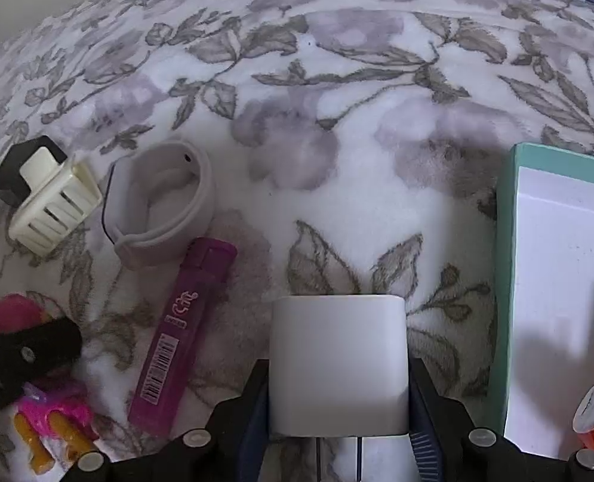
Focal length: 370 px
Which object lies further away from the lens, pixel (93,18) or the white plug adapter seen at (338,361)? -> pixel (93,18)
Checking: how far is the toy dog seen at (55,409) from my camera right now in metres? -> 0.110
Find the distance between the purple case seen at (182,334) and the camera. [metres] -> 0.129
Does pixel (368,327) lie farther from the camera than pixel (462,293)? Reply YES or NO. -> NO
